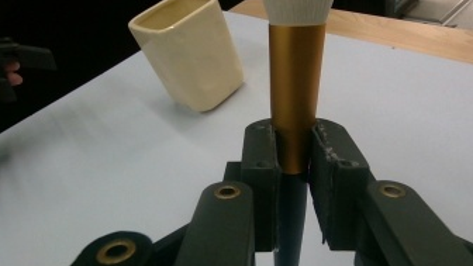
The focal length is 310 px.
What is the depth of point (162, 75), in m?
0.358
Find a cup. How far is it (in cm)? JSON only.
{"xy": [179, 30], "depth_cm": 29.9}
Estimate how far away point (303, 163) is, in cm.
10.0
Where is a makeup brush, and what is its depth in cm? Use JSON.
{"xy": [297, 6], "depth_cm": 7.6}
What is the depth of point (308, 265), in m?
0.220
